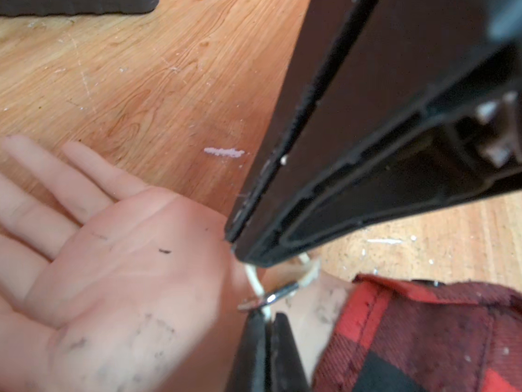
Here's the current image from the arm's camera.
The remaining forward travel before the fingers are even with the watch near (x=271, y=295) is 0.7 cm.
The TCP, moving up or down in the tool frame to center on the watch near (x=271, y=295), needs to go 0.5 cm up.
